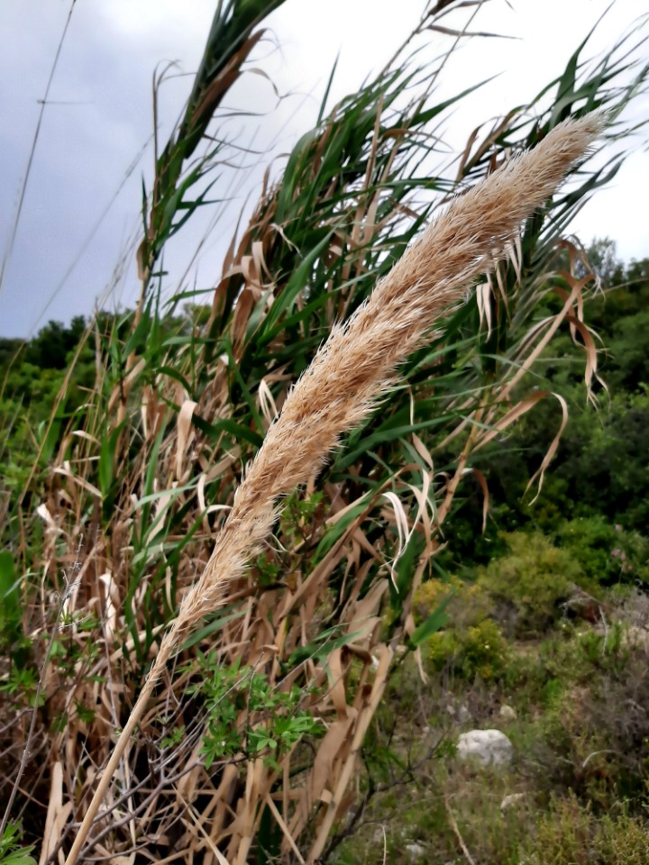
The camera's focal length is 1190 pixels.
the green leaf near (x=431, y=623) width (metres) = 0.03
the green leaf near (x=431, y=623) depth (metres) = 2.18
